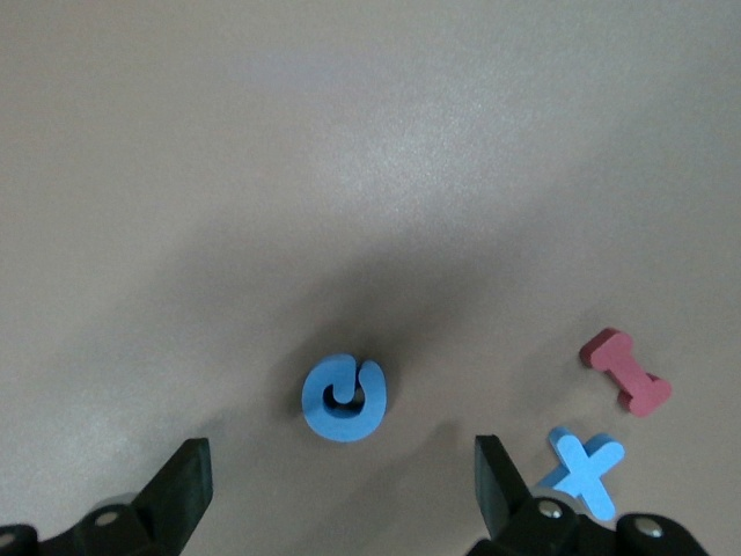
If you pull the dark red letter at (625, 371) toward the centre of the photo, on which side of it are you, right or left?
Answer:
left
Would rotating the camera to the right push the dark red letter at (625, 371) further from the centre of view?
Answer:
no
